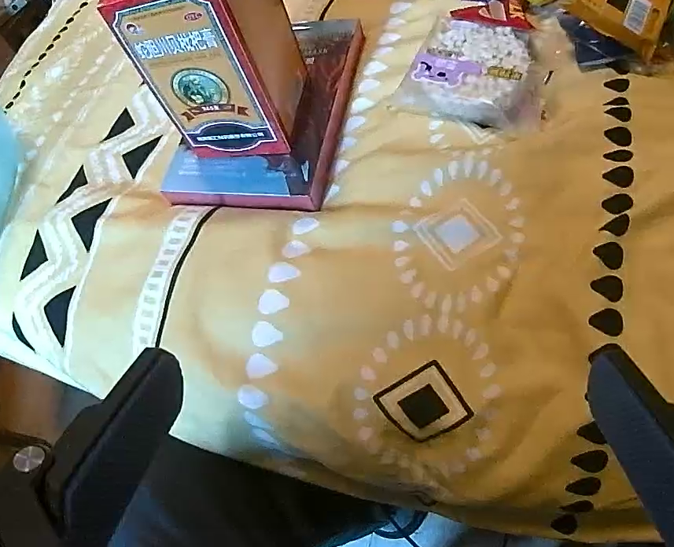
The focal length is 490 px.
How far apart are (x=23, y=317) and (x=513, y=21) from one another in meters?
0.43

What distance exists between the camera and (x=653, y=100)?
0.25 m

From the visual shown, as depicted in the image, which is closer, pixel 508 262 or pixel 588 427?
pixel 588 427

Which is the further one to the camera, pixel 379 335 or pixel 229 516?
pixel 229 516

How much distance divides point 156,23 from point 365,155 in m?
0.16

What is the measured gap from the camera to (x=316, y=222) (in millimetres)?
290

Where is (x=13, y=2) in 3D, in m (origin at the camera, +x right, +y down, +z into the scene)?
(-1.025, -0.770, 1.057)

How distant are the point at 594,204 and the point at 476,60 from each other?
0.407 ft

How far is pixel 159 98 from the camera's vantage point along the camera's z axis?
0.27m

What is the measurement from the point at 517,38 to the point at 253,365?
270mm

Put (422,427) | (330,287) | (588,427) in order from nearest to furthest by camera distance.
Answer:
(588,427)
(422,427)
(330,287)

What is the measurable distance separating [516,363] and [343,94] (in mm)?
222

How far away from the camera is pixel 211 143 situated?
31.0 centimetres

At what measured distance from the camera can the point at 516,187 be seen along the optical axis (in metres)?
0.26

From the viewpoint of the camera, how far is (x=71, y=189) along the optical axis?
0.37 metres

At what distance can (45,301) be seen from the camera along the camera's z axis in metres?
0.33

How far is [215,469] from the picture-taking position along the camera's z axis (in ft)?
1.04

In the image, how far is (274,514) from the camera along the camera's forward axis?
1.048 feet

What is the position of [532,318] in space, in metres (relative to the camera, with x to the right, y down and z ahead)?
(0.096, 0.024, 0.225)

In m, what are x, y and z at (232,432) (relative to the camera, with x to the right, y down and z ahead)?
(-0.063, 0.095, 0.271)

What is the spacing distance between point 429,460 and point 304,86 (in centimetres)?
25.8

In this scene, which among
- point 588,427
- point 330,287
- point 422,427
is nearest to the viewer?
point 588,427
